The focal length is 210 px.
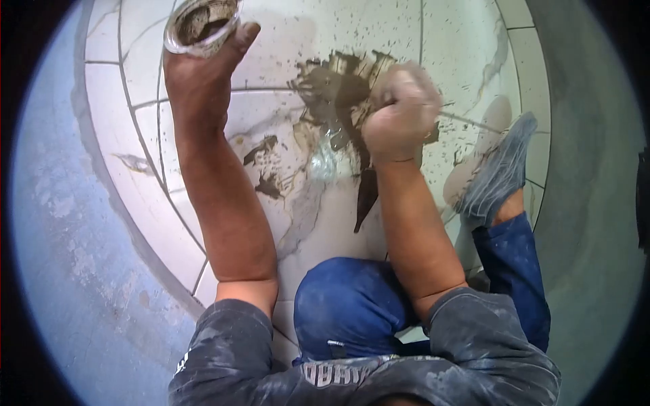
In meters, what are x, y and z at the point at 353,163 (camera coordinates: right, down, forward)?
(0.030, -0.056, 0.310)

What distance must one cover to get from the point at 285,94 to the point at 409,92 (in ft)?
0.570

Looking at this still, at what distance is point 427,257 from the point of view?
0.238 metres

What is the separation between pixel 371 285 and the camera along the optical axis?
0.288 metres

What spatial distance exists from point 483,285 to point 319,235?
0.560 metres

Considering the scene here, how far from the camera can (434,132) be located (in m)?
0.314

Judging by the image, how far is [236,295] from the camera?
0.225m

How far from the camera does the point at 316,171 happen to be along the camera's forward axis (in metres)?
0.303

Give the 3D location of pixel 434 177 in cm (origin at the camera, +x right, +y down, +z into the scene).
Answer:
(18.7, -4.3, 35.0)

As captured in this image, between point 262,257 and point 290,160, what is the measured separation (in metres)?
0.140

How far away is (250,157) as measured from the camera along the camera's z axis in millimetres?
275

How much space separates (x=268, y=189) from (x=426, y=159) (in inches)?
10.52

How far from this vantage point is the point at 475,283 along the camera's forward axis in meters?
0.520

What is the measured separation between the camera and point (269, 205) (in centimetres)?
31.2

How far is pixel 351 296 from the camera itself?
0.259 m

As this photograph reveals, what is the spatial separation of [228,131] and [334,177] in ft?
0.559

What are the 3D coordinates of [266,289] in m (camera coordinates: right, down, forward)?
(-0.094, 0.124, 0.265)
